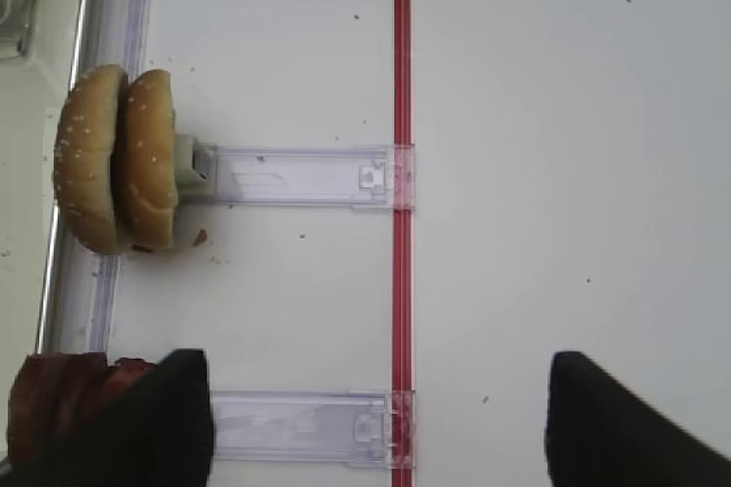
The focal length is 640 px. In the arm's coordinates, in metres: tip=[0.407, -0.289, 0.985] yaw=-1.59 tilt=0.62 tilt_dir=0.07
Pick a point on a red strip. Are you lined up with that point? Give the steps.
Red strip: at (401, 253)
Going straight down, the gripper lands at: (403, 385)
Error right in the image ≈ 0.000 m
Error up in the image ≈ 0.073 m
Image right, in the arm's axes = (cos(yaw), sin(yaw)) = (cos(-1.59), sin(-1.59)) = (-0.019, -1.000)
Image up, in the arm's axes = (-sin(yaw), cos(yaw)) = (1.000, -0.019)
Move = error right * image right + error up * image up = 0.000 * (-0.019, -1.000) + 0.073 * (1.000, -0.019) = (0.073, -0.001) m
Target = tip + move = (0.407, -0.289) + (0.073, -0.001) = (0.480, -0.290) m
Distance to move = sqrt(0.073^2 + (-0.001)^2) = 0.073 m
Lined up (within 0.02 m)? 0.073 >= 0.02, so no
